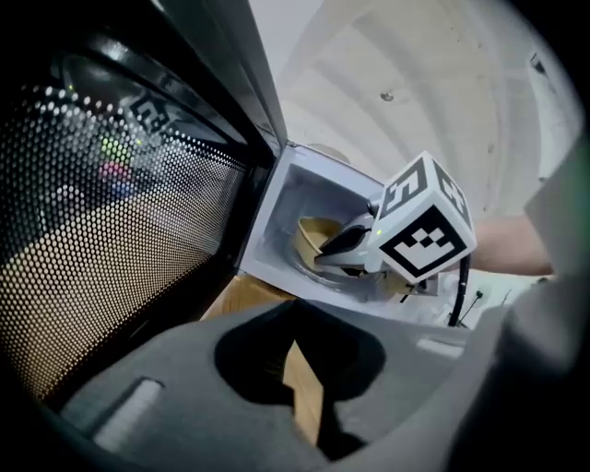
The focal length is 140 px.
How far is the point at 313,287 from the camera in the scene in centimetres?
24.6

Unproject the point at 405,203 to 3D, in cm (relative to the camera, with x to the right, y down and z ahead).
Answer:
(8.1, -2.1, 8.4)

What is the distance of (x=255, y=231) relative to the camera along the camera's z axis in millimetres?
223

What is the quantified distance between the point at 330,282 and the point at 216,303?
0.662 ft

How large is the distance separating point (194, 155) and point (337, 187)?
0.619ft

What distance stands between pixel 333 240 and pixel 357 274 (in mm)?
67

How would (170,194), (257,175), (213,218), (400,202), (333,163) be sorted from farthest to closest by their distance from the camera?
(333,163), (257,175), (213,218), (400,202), (170,194)

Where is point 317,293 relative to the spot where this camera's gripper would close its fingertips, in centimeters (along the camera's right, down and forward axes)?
(3.7, 6.2, 13.7)

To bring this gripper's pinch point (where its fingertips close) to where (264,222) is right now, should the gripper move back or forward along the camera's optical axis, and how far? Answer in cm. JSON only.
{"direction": "forward", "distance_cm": 11.4}

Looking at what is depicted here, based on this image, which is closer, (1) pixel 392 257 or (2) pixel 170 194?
(2) pixel 170 194

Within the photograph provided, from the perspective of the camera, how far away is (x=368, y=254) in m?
0.139

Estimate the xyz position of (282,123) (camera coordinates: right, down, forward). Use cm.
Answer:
(-1.1, -11.3, 12.1)

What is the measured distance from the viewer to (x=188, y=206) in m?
0.081

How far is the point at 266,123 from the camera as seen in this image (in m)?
0.093

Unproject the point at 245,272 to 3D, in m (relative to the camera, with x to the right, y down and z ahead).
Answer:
(-0.091, 0.075, 0.249)

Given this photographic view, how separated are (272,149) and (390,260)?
16.1 centimetres

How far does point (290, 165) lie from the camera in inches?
7.83

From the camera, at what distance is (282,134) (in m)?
0.139

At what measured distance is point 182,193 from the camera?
0.070 metres

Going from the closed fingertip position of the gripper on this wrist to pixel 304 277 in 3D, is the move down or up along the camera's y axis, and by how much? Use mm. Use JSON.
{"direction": "down", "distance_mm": 30}

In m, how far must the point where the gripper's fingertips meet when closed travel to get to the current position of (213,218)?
0.109

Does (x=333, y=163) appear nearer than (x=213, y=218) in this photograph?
No

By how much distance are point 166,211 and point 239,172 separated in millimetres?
81

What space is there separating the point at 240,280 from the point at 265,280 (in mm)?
48

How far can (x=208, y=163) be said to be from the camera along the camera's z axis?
0.259 ft

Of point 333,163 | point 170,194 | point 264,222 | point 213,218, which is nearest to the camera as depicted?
point 170,194

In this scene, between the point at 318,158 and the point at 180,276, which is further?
the point at 318,158
